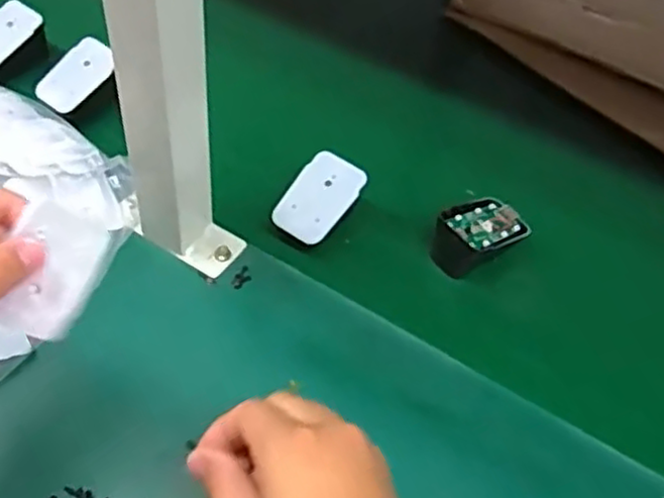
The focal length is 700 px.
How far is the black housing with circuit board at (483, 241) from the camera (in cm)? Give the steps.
Endpoints: (432, 260), (514, 209)
Actual size ≈ 7.0 cm
Size in pixels = √((514 − 432)² + (260 − 209)²) = 97 px
Distance = focal length × actual size / size in pixels = 700 × 7.0 / 97 = 50.5 cm
